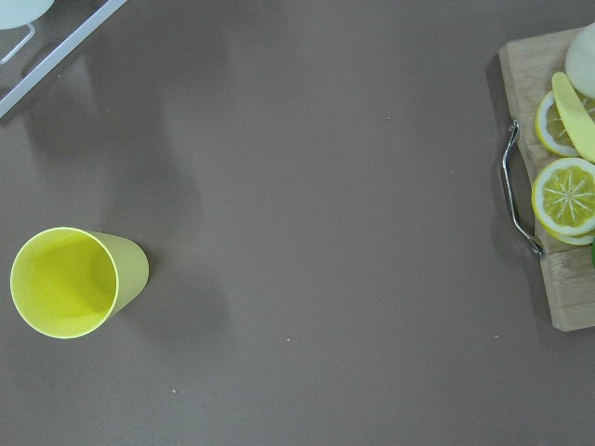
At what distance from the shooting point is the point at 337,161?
1.204 feet

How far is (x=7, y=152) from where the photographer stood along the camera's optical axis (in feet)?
1.240

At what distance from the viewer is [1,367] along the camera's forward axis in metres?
0.379

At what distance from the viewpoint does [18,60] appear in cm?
37.7

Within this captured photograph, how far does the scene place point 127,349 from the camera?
0.375 metres

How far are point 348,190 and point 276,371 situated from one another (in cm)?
16.6

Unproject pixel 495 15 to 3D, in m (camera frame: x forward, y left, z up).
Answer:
(0.361, -0.165, 0.176)

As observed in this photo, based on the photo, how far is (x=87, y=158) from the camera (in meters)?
0.375

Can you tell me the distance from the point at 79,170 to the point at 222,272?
0.503 ft

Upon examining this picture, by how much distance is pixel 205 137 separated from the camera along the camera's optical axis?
371 mm

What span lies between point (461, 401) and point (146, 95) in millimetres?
375

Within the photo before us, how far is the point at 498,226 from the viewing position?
0.362 meters

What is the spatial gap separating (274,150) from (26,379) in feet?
0.973

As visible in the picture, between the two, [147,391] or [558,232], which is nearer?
[558,232]

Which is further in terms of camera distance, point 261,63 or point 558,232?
point 261,63

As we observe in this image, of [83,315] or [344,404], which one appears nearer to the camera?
[83,315]

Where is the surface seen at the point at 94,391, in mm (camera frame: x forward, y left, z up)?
(376, 177, -145)

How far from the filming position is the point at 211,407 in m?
0.372

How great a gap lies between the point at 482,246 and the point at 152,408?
1.030ft

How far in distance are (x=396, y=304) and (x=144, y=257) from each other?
21.7 cm

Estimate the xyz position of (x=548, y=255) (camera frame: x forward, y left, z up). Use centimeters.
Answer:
(34.4, -20.0, -2.4)
